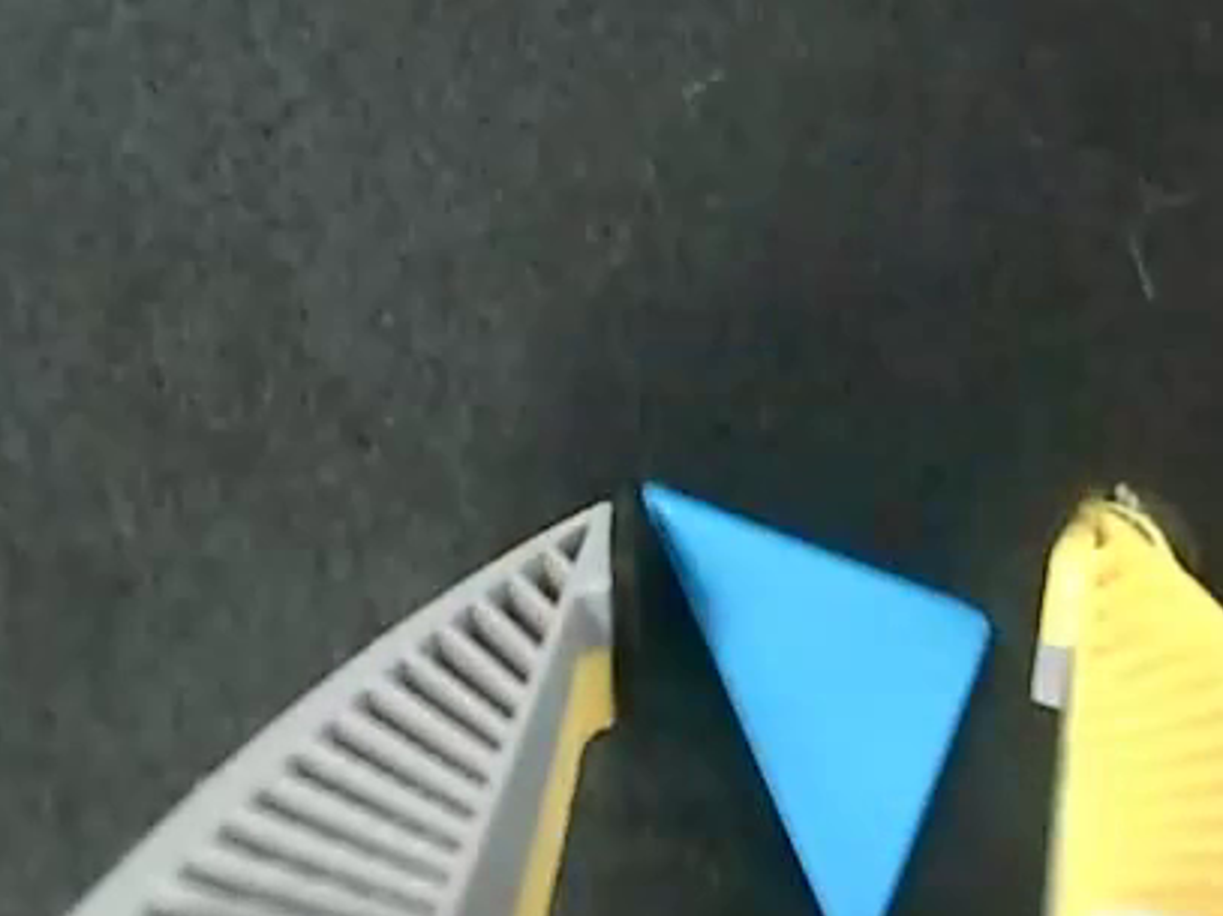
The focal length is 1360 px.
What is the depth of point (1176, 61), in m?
0.127
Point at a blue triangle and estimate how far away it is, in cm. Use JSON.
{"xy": [827, 728], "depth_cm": 12.5}
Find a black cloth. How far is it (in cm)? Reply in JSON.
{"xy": [371, 91], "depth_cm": 12.5}
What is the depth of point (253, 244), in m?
0.125
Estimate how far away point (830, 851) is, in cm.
12.6
